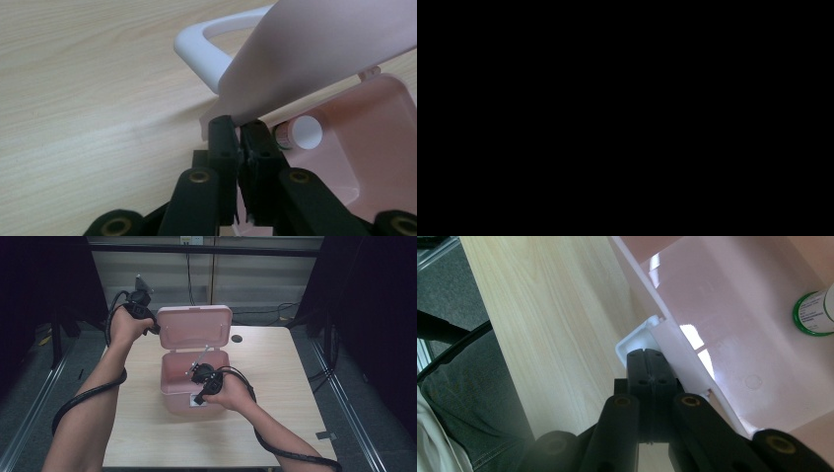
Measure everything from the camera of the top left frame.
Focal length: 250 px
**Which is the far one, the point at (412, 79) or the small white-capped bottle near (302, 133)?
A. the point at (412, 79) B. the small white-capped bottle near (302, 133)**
A

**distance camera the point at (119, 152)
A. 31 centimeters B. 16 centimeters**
A

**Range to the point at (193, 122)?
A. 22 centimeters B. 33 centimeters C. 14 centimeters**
B

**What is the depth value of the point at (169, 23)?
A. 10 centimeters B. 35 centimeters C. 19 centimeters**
B

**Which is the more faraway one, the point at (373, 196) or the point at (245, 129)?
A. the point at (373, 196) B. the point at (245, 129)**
A

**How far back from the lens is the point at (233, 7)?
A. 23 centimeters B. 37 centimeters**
B

